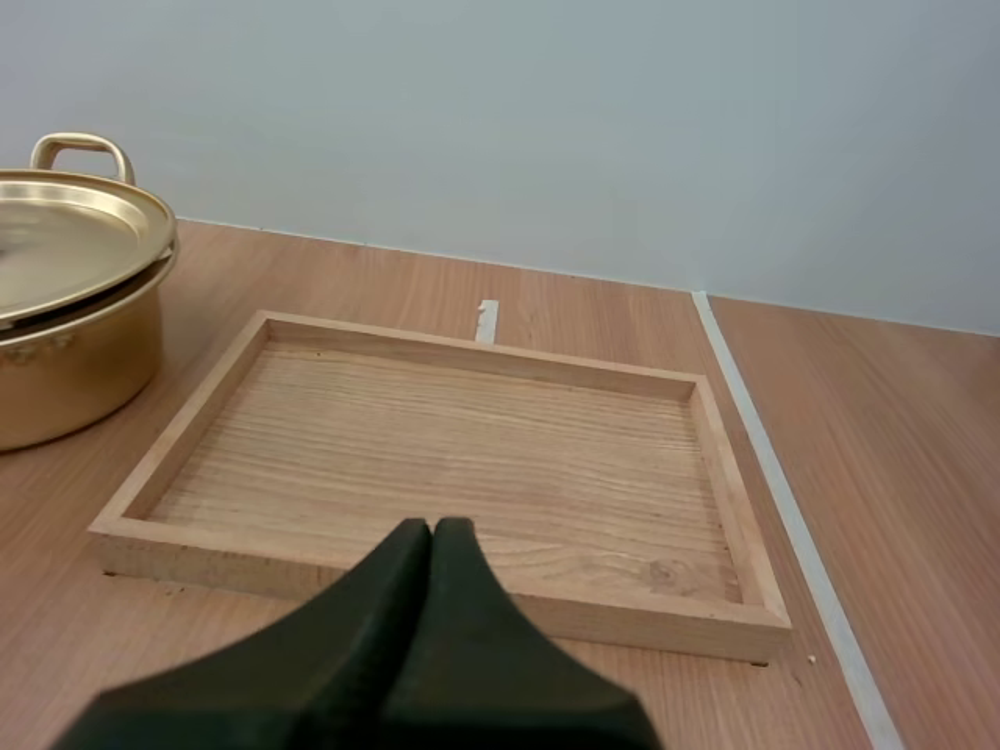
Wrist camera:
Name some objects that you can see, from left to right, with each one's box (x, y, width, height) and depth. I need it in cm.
gold metal pot: [0, 133, 178, 317]; 26.8 cm
wooden tray: [91, 312, 698, 350]; 28.3 cm

